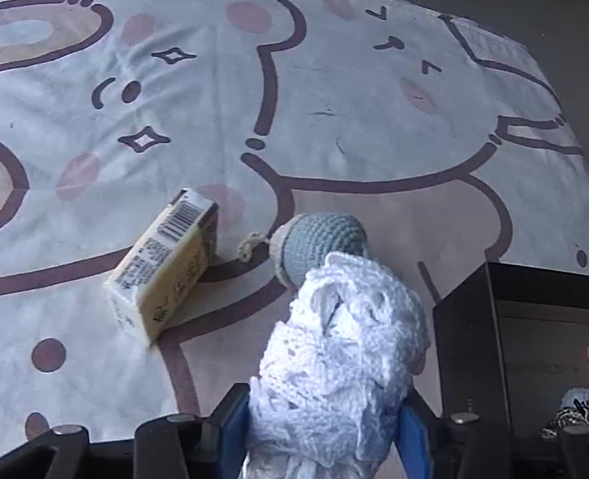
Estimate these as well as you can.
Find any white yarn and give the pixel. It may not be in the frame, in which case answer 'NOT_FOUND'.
x=338, y=360
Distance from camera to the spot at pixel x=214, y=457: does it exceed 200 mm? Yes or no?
No
